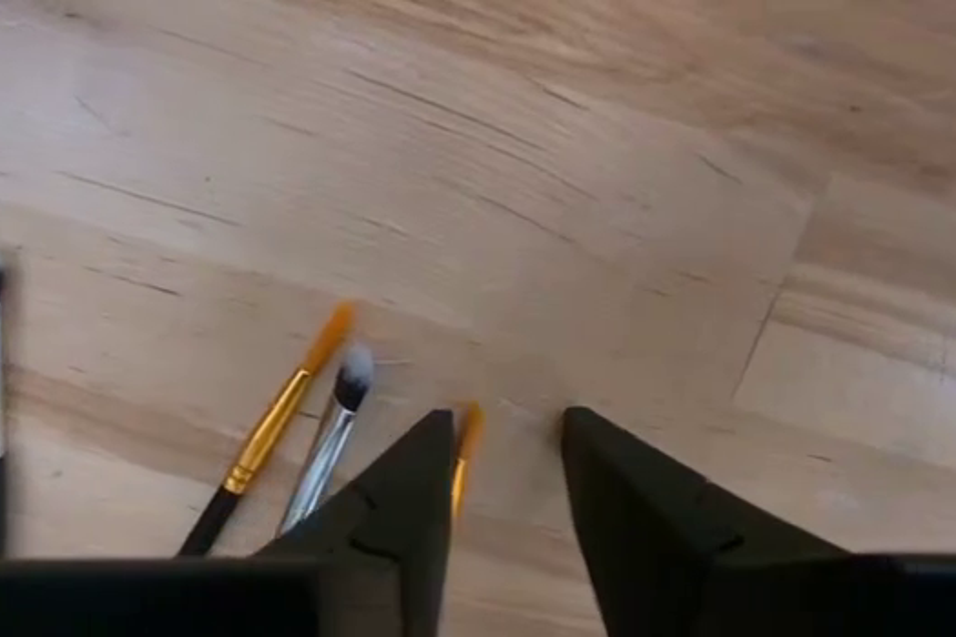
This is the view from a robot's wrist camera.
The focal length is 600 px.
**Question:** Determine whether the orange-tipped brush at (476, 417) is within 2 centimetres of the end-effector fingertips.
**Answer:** Yep.

